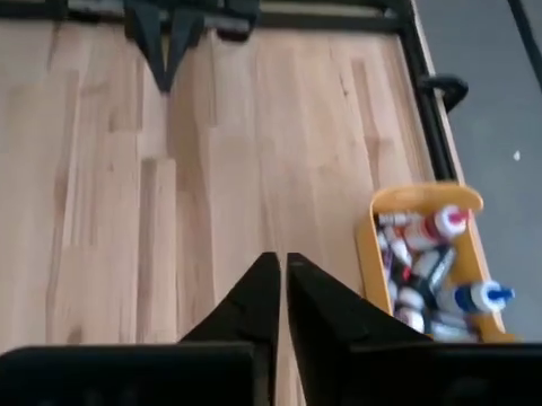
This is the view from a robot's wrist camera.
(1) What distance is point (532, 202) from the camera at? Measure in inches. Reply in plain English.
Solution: Point (532, 202) sits 63.4 inches from the camera.
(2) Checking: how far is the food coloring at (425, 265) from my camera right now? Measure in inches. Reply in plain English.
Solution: Seen from the camera, the food coloring at (425, 265) lies at a depth of 17.7 inches.
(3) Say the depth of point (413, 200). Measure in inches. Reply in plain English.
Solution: From where the picture was taken, point (413, 200) is about 18.1 inches away.
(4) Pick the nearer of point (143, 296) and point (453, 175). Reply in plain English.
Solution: Between point (143, 296) and point (453, 175), the one more in the foreground is point (143, 296).
